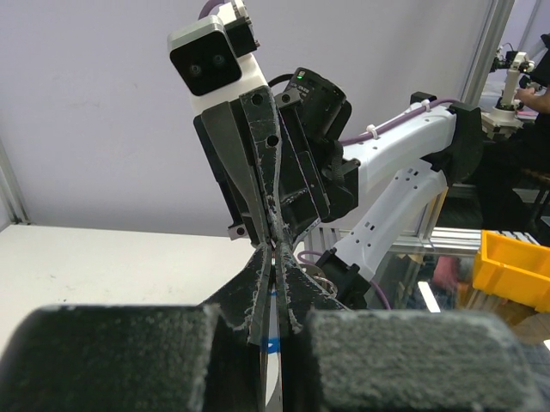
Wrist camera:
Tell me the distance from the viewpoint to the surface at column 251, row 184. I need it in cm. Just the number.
19.8
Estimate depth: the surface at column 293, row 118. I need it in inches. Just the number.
9.7
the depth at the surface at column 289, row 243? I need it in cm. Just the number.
17.8
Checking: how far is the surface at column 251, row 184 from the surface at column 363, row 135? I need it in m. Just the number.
0.255
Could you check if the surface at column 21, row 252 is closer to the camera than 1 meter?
yes
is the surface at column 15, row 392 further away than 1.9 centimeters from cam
yes
